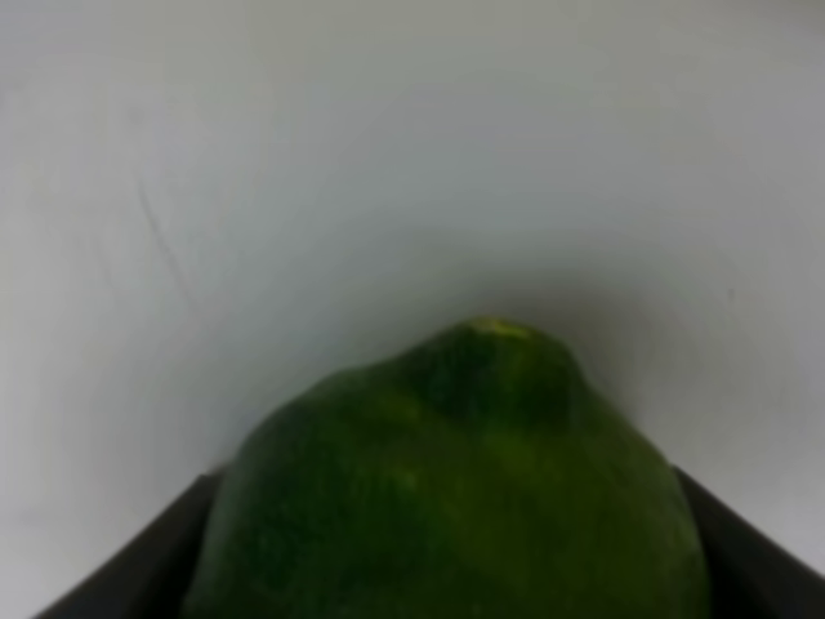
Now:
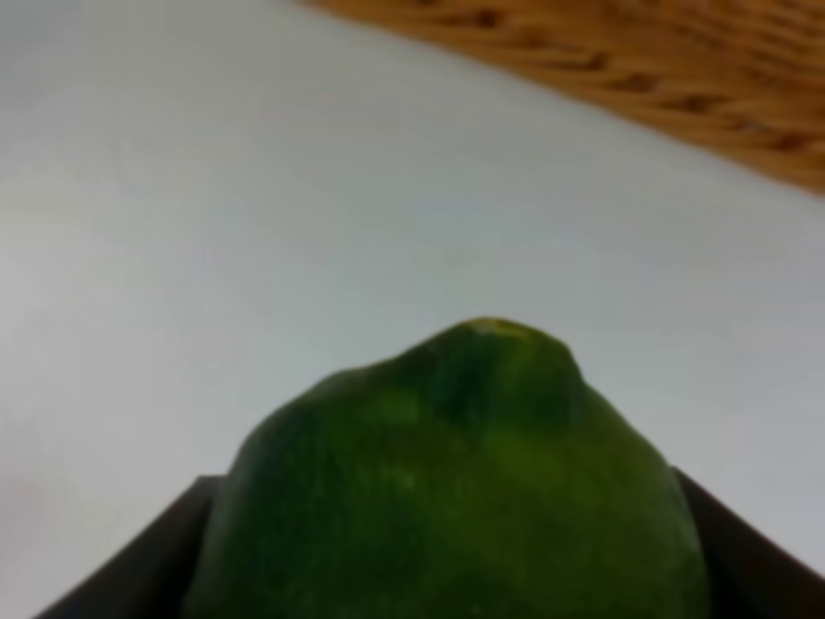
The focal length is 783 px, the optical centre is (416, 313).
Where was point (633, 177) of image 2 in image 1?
out of view
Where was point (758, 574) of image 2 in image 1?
on the gripper
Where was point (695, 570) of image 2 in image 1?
on the gripper
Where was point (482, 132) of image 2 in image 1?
out of view
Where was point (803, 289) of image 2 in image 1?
out of view
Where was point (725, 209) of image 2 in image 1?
out of view
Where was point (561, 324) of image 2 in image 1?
out of view
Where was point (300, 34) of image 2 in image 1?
out of view
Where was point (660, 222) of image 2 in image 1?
out of view
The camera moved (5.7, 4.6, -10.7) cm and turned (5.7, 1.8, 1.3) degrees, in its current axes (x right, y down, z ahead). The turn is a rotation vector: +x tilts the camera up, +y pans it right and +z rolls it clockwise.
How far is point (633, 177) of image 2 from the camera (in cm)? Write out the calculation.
Same point in image 1: out of view, so can't triangulate
Estimated depth: about 27.9 cm
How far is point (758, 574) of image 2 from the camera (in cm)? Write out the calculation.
Same point in image 1: it moves with the camera, so can't triangulate
Estimated depth: about 9.5 cm
